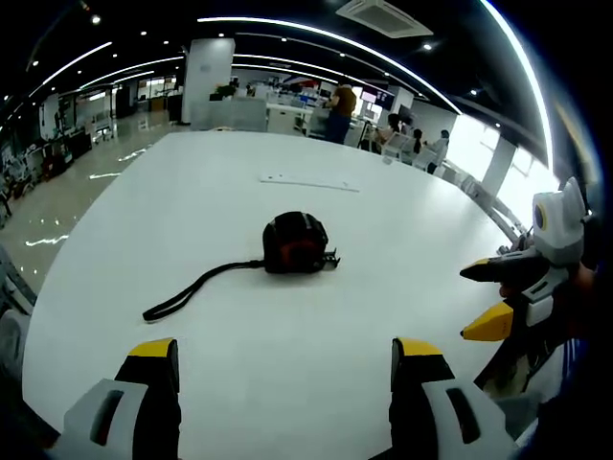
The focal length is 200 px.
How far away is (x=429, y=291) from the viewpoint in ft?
1.057

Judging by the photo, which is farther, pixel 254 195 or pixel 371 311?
pixel 254 195

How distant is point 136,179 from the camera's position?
0.425 m

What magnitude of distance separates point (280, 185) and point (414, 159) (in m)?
3.728

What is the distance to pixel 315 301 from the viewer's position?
27.2 centimetres

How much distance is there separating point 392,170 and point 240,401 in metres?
1.097

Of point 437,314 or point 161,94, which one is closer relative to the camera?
point 437,314

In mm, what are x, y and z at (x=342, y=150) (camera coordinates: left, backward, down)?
(-248, -965, -468)

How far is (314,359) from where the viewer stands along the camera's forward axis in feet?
0.682

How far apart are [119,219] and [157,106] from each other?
6.353 m

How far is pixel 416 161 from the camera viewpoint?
313.4cm

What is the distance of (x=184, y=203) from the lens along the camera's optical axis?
0.380m

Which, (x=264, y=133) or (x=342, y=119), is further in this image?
(x=342, y=119)

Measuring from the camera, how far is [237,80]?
14.659ft

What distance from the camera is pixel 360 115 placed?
321.4 cm

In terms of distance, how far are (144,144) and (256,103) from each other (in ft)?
11.224

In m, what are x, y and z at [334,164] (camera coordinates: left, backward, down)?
(-0.156, -0.742, -0.298)

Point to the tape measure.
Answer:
(297, 243)
